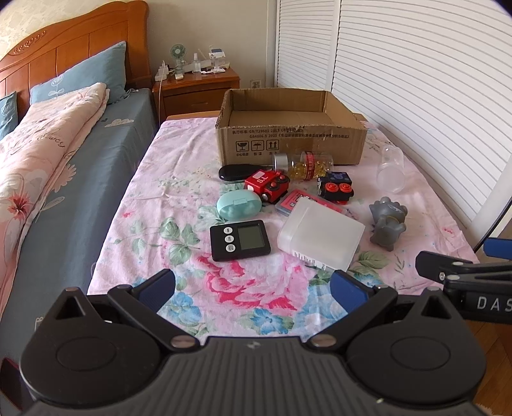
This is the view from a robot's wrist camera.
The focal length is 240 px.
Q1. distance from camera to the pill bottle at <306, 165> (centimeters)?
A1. 34.8 centimeters

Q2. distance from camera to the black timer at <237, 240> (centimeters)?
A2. 28.3 centimeters

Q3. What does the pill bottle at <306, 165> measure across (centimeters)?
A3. 4.4 centimeters

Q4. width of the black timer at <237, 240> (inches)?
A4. 2.7 inches

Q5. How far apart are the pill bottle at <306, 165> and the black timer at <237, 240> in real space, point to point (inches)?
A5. 6.3 inches

